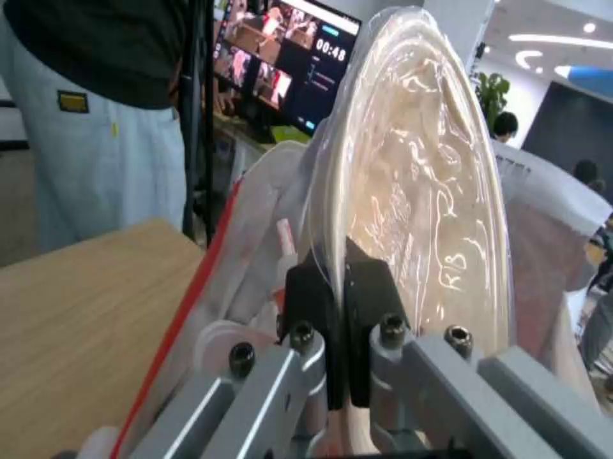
> i need the depth for the bowl at (416, 192)
[millimeters] Roughly is fine.
188 mm
> How do point (142, 120) and point (252, 65) compare, which is closer to the camera?
Point (142, 120)
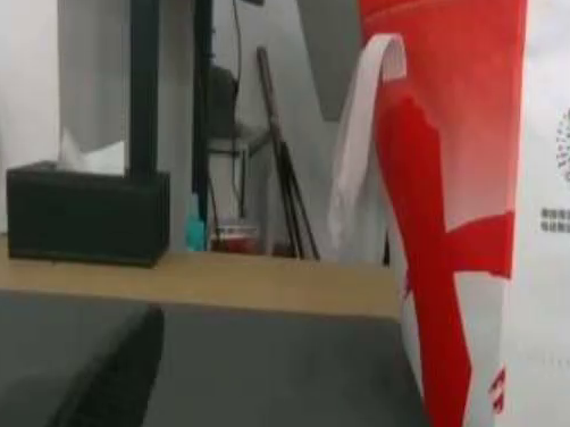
> i need the depth for point (427, 42)
[millimeters] Roughly is fine.
363 mm
> How do point (178, 219) and point (525, 332) compare, which is closer to the camera?
Point (525, 332)
